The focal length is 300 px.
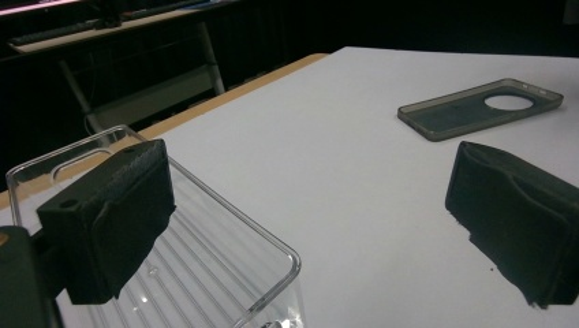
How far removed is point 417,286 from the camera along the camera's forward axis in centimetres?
19.0

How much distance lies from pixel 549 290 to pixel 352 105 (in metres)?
0.39

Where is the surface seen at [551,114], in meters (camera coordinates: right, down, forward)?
(0.300, -0.058, 0.337)

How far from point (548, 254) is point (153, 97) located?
1889 mm

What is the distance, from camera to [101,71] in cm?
157.0

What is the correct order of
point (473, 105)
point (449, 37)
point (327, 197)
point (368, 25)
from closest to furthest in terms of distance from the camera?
point (327, 197) → point (473, 105) → point (449, 37) → point (368, 25)

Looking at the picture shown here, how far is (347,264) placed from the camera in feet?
0.69

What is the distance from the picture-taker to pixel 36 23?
4.070 ft

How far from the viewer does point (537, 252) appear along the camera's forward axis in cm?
6.3

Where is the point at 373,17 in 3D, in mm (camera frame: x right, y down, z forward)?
(385, -671, 1344)

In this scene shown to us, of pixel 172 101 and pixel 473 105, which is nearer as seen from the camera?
pixel 473 105

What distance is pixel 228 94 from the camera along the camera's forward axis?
0.59 metres

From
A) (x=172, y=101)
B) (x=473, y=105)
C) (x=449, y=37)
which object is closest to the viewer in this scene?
(x=473, y=105)

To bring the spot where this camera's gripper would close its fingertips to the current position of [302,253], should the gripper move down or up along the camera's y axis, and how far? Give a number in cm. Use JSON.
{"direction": "down", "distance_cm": 6.5}

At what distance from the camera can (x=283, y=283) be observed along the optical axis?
0.421ft

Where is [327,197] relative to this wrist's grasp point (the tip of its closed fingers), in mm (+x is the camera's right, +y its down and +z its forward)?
(25, 28, 162)

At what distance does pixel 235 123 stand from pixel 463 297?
348 millimetres

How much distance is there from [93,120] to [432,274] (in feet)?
5.61

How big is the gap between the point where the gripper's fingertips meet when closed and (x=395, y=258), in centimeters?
13.3

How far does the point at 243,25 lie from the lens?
7.733ft

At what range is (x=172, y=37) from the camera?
1745 millimetres

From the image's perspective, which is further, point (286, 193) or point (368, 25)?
point (368, 25)

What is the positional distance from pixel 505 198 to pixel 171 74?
1.99m

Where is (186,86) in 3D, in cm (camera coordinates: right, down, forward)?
(-63.0, -47.6, 181.5)

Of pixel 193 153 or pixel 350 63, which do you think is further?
pixel 350 63

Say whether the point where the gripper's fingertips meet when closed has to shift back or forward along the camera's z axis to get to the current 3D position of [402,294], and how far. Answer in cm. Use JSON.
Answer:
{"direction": "forward", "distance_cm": 7.5}

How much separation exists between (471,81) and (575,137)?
0.575 ft
